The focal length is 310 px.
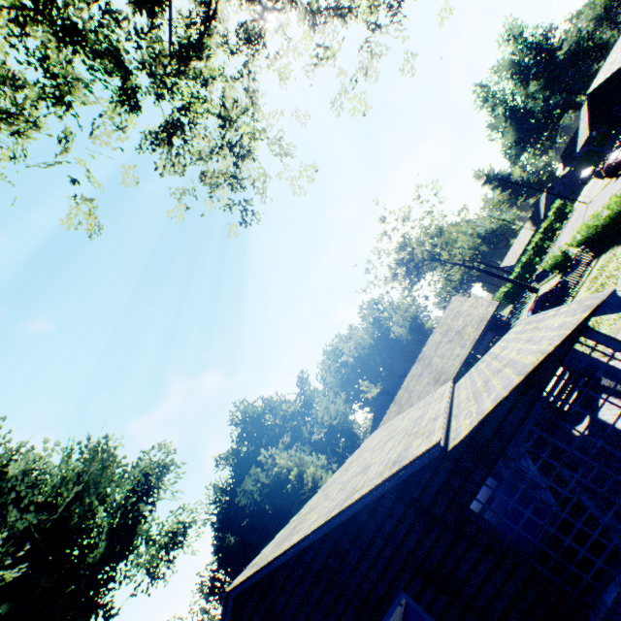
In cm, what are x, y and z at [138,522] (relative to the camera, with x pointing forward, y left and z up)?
(2716, 1506, -1854)

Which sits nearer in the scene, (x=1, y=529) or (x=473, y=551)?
(x=473, y=551)

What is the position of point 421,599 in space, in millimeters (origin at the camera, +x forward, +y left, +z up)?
(6500, -2326, -6043)

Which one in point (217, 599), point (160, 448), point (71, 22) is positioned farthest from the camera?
point (217, 599)

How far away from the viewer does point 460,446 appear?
599cm

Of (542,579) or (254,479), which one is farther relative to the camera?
(254,479)

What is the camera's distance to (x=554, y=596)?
5.59m

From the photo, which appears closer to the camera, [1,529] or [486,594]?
[486,594]

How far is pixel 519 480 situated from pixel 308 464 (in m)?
32.1

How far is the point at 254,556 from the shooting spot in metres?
38.1

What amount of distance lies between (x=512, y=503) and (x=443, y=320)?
15013 mm

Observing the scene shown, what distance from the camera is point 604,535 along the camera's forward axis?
6027 mm

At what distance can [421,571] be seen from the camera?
21.5 feet

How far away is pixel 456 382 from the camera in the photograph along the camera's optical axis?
49.5 ft

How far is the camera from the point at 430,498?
6141 millimetres

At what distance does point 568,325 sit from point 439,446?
3.34 metres

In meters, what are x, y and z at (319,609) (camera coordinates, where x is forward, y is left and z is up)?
(7.40, -0.22, -7.14)

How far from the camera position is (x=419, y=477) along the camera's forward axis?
6.28 metres

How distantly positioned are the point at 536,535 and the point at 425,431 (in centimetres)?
270

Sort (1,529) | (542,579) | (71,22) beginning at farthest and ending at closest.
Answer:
1. (1,529)
2. (71,22)
3. (542,579)

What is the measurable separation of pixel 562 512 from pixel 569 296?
932 inches

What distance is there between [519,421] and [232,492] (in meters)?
53.2

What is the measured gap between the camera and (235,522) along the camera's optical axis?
4131cm
